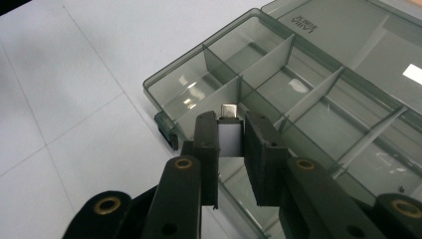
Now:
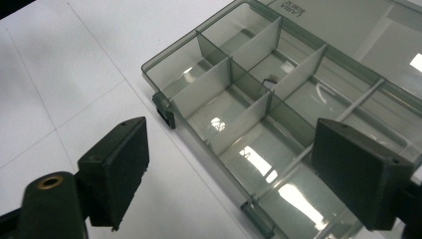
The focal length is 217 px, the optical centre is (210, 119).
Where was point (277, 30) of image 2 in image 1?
[289, 47]
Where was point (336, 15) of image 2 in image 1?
[348, 32]
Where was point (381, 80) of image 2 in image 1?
[404, 109]
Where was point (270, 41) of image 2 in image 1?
[280, 58]
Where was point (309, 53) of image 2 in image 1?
[320, 72]
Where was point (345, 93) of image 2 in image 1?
[359, 116]
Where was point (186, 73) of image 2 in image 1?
[190, 88]
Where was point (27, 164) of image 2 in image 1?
[12, 184]
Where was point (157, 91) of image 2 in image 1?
[160, 110]
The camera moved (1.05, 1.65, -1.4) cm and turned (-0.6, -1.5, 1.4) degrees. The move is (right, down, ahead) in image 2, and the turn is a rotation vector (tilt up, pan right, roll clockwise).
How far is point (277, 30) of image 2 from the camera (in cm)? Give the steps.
Same point in image 1: (289, 47)
Lens distortion: small
Without the rotation = (289, 47) rotated by (0.6, 1.5, -1.4) degrees = (294, 42)
Disparity in x = 294 - 277 = 17 px
Pixels from centre = 294 - 210 = 84 px
Depth = (focal length * move right - pixels from centre * move ahead) / disparity = (217 * 1.05 - 84 * (-1.4)) / 17 = (227.85 - (-117.6)) / 17 = 345.45 / 17 = 20.3 cm
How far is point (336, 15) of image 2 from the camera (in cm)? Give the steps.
Same point in image 1: (348, 32)
Lens distortion: small
Without the rotation = (348, 32) rotated by (0.6, 1.5, -1.4) degrees = (354, 24)
Disparity in x = 354 - 336 = 18 px
Pixels from centre = 354 - 210 = 144 px
Depth = (focal length * move right - pixels from centre * move ahead) / disparity = (217 * 1.05 - 144 * (-1.4)) / 18 = (227.85 - (-201.6)) / 18 = 429.45 / 18 = 23.9 cm
